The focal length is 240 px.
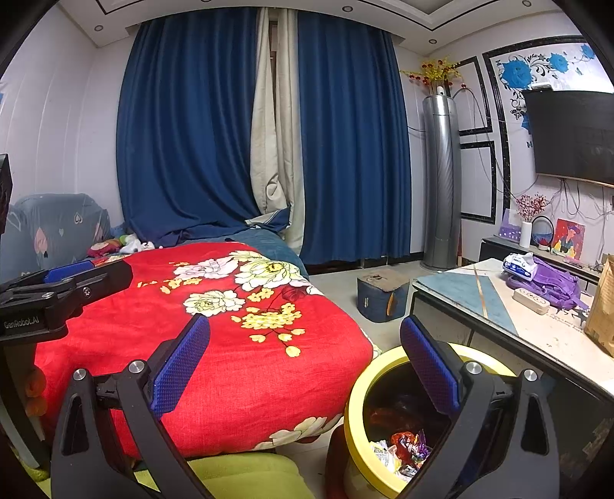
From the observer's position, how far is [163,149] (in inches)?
57.10

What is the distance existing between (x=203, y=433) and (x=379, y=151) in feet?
7.484

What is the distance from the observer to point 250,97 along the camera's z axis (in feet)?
5.111

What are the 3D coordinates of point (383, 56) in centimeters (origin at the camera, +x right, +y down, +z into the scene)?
(81.2, -203.4, 170.8)

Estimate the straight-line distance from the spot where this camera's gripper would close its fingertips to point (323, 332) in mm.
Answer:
173

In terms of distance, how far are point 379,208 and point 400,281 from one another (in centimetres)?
99.6

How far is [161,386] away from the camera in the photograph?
62 mm

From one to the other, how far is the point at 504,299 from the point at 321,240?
1613 millimetres

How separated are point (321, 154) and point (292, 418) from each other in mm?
1943

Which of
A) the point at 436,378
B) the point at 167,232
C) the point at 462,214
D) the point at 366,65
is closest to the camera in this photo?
the point at 436,378

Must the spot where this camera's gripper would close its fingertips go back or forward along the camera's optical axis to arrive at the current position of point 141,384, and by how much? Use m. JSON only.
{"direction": "back", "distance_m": 0.072}

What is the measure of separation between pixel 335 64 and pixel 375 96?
19.47 inches

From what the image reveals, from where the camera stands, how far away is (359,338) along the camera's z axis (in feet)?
0.934

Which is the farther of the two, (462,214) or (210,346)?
(462,214)

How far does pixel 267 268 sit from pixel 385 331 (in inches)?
39.12

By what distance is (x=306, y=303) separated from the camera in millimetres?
359

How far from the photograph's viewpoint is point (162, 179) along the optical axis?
1494mm

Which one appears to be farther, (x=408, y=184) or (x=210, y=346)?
(x=408, y=184)

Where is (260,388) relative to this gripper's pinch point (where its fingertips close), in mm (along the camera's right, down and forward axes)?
(-46, 99, 75)

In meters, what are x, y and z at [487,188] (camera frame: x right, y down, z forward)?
(1.755, -0.614, 1.704)

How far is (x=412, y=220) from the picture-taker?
227.1cm

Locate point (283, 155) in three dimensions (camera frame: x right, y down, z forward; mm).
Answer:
(-173, -761, 1748)

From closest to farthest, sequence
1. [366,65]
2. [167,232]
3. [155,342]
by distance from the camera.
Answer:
[155,342]
[167,232]
[366,65]

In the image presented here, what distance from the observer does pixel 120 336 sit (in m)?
0.237

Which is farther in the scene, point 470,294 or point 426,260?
point 426,260

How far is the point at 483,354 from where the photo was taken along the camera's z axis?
0.270 meters

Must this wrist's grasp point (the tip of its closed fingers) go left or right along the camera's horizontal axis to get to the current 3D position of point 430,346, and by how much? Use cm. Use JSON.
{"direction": "right", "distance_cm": 5.2}
